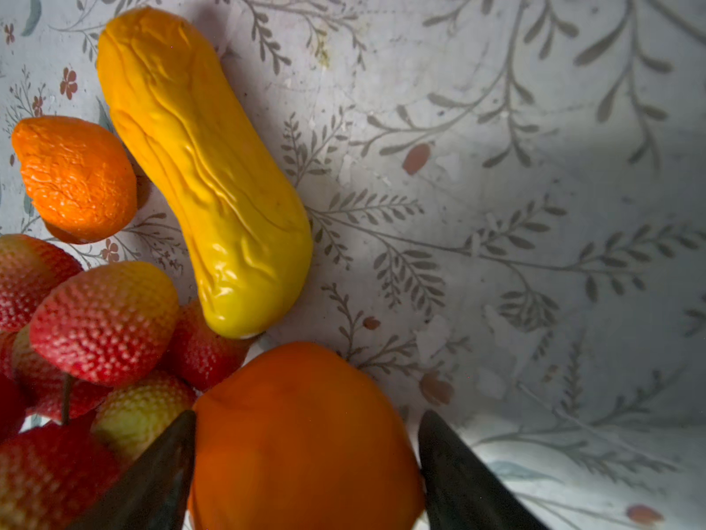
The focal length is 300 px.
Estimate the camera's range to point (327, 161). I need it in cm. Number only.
11.7
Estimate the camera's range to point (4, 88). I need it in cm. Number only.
16.8
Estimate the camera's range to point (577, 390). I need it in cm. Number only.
10.7
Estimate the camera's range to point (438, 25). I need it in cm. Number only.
10.1
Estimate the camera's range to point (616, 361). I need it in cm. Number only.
10.3
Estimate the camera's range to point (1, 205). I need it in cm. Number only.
18.8
